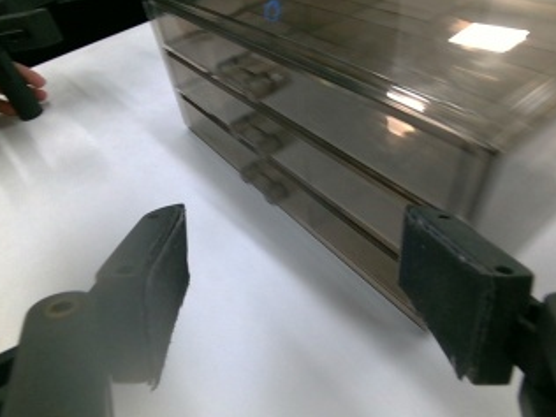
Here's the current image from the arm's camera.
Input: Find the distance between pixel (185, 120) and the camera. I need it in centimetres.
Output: approximately 30.2 cm
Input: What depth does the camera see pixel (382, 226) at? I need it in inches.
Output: approximately 6.2 in
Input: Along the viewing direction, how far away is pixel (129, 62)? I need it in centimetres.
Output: approximately 41.8 cm
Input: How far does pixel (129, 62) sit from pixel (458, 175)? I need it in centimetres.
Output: approximately 40.7 cm
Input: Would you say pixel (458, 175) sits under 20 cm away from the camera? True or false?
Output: true
